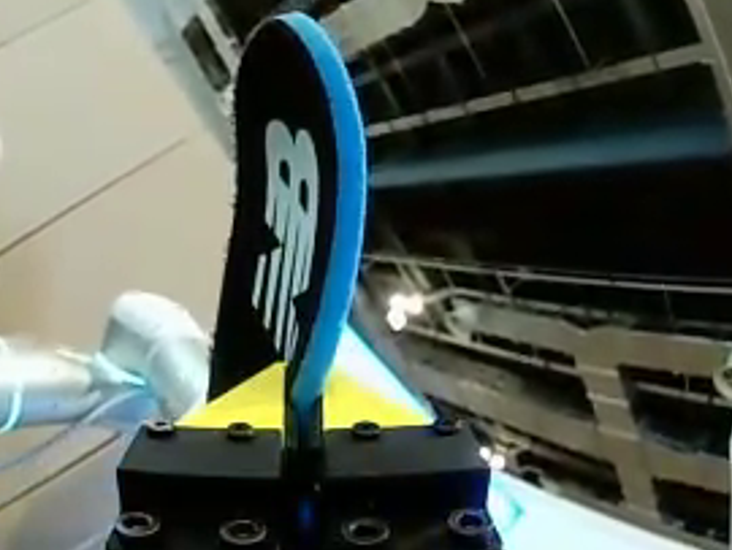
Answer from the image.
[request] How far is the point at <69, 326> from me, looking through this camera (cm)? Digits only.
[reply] 188.9
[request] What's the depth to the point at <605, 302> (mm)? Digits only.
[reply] 6238
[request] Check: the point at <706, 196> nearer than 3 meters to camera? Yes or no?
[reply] No.
